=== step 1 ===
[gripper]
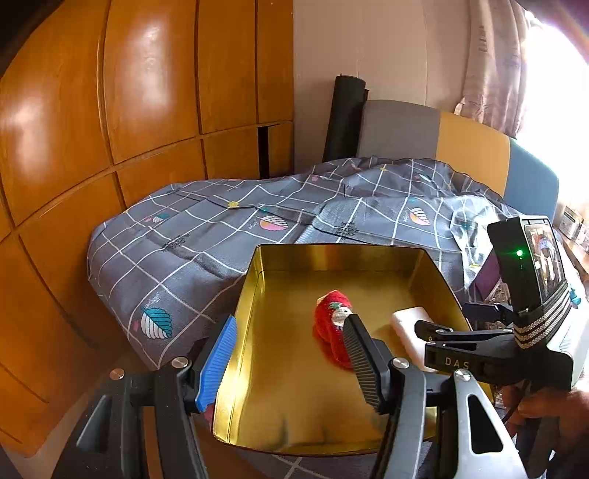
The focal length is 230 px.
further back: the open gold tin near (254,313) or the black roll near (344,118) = black roll
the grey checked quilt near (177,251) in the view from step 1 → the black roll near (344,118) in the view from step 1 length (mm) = 1050
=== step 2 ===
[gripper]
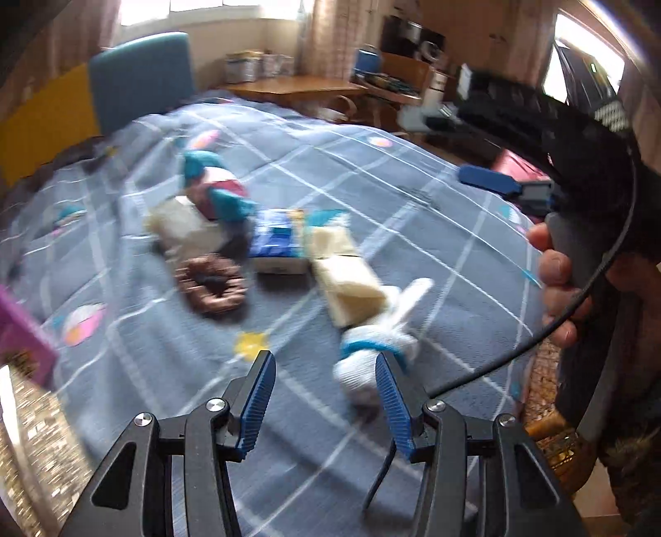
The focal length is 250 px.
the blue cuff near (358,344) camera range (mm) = 165
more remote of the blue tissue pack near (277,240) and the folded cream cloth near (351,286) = blue tissue pack
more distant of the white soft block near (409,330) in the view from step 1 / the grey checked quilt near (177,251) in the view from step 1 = grey checked quilt
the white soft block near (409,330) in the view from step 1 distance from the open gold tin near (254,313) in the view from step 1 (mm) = 210
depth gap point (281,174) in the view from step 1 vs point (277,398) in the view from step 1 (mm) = 1150
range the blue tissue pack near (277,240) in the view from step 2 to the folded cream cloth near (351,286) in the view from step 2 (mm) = 94
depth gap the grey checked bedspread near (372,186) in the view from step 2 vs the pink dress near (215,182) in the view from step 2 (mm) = 123
